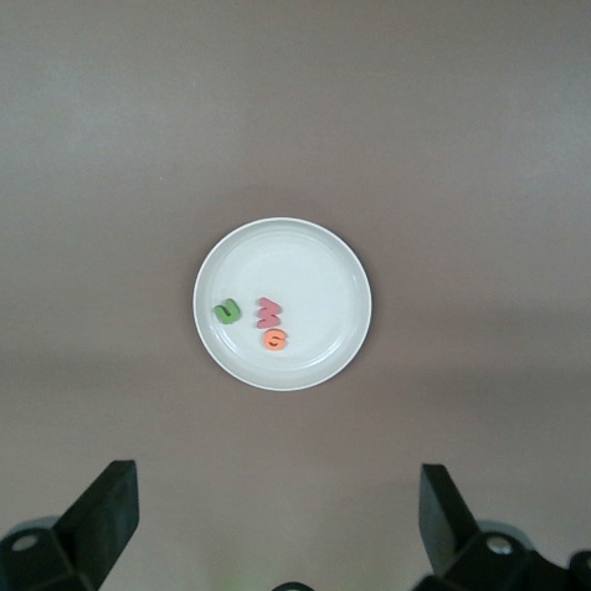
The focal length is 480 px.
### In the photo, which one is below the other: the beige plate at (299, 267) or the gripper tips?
The gripper tips appear below the beige plate at (299, 267) in the photo.

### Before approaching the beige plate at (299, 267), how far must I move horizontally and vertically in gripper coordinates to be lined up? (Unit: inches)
Go 0.1 inches to the left and 2.0 inches up.

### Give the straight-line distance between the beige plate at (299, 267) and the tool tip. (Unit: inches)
15.6 inches in a straight line.

